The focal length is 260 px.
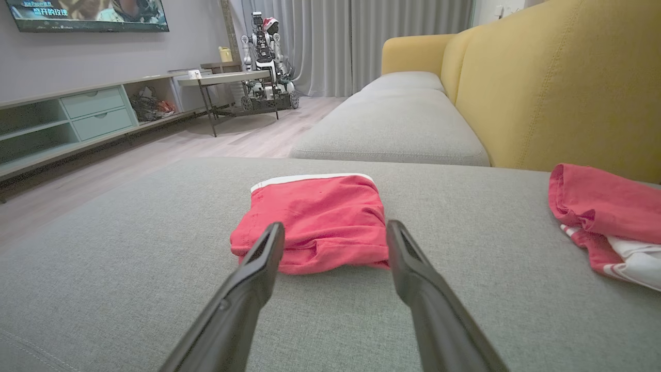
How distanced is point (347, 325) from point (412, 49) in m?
2.95

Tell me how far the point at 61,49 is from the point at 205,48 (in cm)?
155.8

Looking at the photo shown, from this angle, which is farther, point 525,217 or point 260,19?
point 260,19

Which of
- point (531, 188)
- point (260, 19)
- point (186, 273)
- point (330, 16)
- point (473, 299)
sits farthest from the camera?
point (330, 16)

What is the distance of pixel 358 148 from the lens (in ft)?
2.28

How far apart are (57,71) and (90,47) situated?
0.34 metres

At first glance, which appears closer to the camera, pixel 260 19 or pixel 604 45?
pixel 604 45

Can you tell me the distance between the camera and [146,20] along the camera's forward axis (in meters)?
2.25

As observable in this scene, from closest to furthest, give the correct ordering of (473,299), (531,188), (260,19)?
(473,299) → (531,188) → (260,19)

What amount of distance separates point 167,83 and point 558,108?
9.281 ft

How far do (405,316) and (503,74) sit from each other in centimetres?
75.0

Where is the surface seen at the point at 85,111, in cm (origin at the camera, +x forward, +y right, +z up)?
(170.5, -170.9, 67.0)

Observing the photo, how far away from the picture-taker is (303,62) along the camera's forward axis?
376.2 cm

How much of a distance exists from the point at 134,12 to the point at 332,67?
2.35m

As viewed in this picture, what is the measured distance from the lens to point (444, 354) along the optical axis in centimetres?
6.0

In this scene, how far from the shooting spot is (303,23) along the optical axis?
137.79 inches

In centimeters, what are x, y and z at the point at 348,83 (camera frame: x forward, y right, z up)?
(371.8, 26.0, 180.4)

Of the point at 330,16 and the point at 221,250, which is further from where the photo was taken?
the point at 330,16

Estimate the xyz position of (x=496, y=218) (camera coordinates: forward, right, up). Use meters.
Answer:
(0.305, 0.199, -0.014)

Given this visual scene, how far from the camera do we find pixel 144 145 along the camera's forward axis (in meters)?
2.14

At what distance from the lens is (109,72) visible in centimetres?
209.0

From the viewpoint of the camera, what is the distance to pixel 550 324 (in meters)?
0.20

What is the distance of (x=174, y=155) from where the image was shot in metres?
1.87
